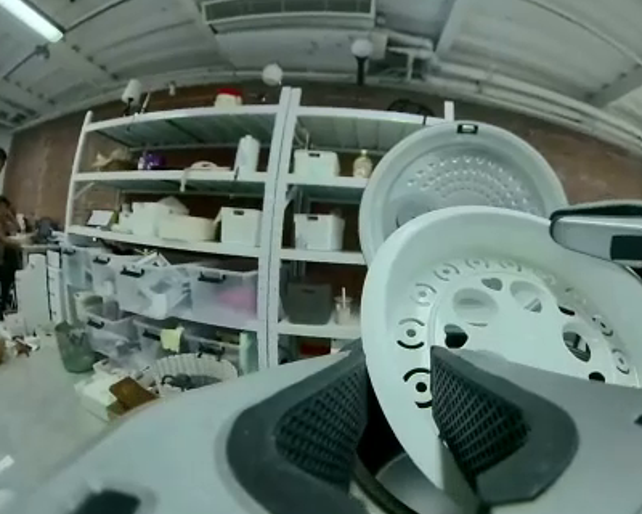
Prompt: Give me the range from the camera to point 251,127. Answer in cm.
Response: It's 160.1 centimetres away.

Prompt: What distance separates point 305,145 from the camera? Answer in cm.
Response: Somewhere near 181.5 centimetres.

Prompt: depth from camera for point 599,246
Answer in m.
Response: Close to 0.102 metres.

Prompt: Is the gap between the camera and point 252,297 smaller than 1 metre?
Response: no

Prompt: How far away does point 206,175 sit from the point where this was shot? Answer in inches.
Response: 56.4 inches or so.

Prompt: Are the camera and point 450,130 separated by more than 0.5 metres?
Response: no

